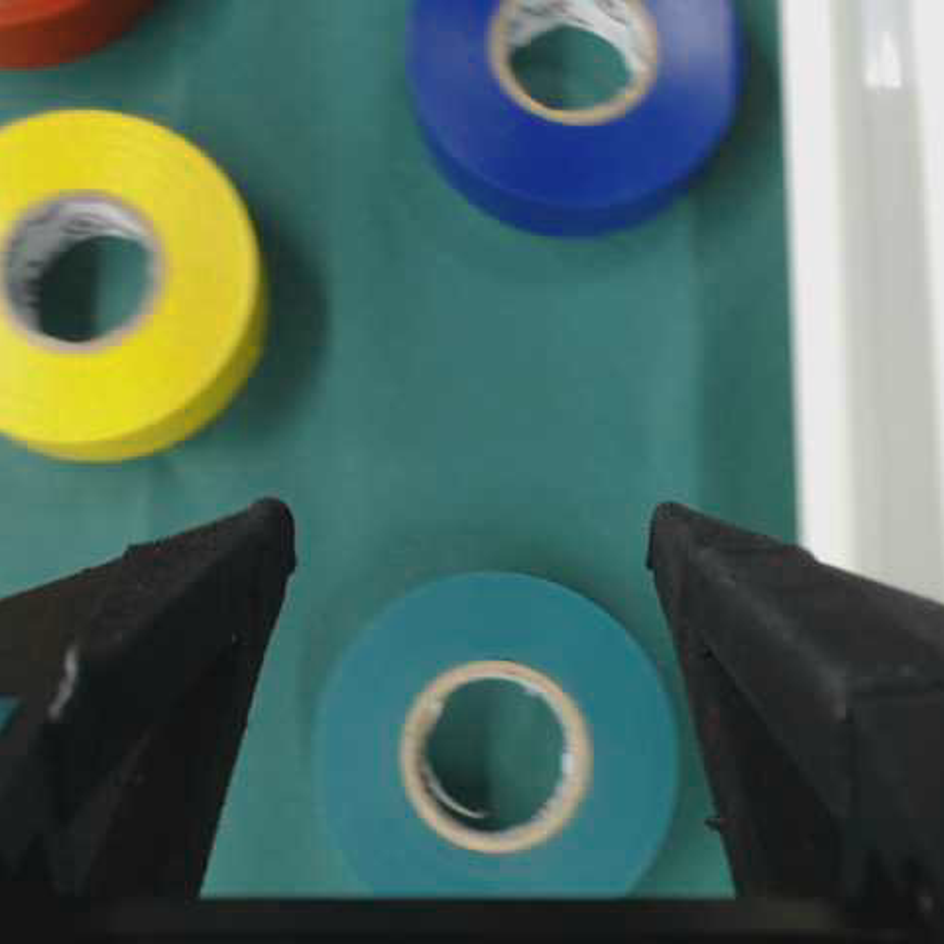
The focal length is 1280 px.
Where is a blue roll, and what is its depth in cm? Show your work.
Pixel: (697, 120)
Edge pixels: (417, 118), (730, 118)
Size in the image = 730 - 417 = 313 px
Actual size ≈ 6.9 cm
Distance from the camera = focal length * actual size / size in the image = 1280 * 6.9 / 313 = 28.2 cm
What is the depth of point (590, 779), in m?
0.254
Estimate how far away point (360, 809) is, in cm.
25.6
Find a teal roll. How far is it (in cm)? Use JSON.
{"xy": [362, 728], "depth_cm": 25.7}
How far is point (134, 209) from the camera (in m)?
0.274
